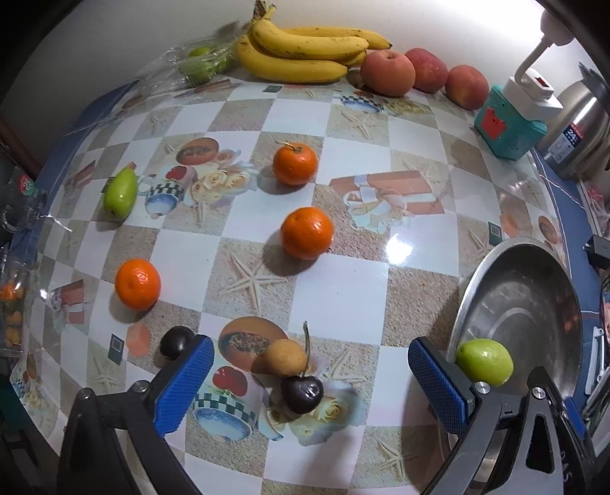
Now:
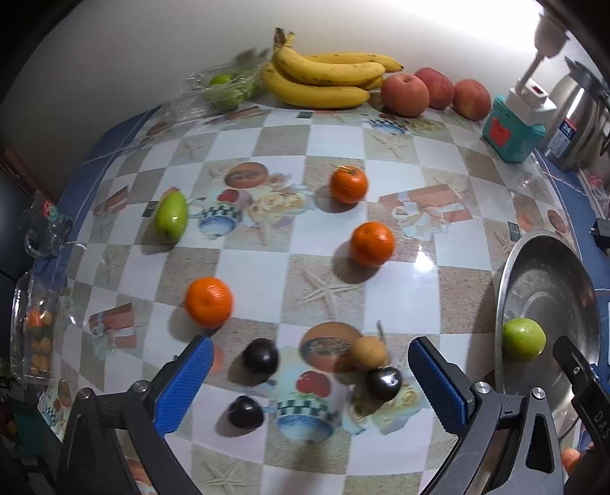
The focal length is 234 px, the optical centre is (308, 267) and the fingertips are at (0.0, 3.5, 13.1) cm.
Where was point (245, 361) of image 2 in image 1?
[161, 348]
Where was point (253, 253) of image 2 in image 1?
[188, 234]
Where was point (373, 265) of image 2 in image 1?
[304, 257]
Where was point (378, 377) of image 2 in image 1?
[296, 385]
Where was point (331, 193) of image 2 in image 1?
[274, 172]
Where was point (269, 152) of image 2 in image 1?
[225, 127]
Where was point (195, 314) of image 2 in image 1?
[122, 296]
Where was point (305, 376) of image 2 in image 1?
[222, 371]
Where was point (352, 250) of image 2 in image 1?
[281, 238]
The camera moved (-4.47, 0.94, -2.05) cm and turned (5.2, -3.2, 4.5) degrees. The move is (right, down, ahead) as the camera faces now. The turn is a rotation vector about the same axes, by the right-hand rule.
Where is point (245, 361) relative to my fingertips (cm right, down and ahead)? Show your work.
Match in image 1: (161, 348)
Lens distortion: too large to triangulate
Depth ≈ 15.3 cm
Right of the camera ≈ -4.5 cm
Down from the camera ≈ 6.7 cm
Offset = (right, down, depth) - fingertips = (-4.5, 6.7, 15.3) - (0.0, 3.5, 13.1) = (-4.5, 3.2, 2.2) cm
Between the fingers? no
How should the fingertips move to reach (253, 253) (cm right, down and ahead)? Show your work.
Match in image 1: (188, 234)
Lens distortion: too large to triangulate
Depth ≈ 20.7 cm
Right of the camera = (x - centre x) * depth / focal length = (253 - 308) * 20.7 / 234 = -4.9 cm
Down from the camera = (y - centre y) * depth / focal length = (253 - 267) * 20.7 / 234 = -1.2 cm
Offset = (right, down, depth) - fingertips = (-4.9, -1.2, 20.7) - (0.0, 3.5, 13.1) = (-4.9, -4.7, 7.6) cm
Between the fingers? no
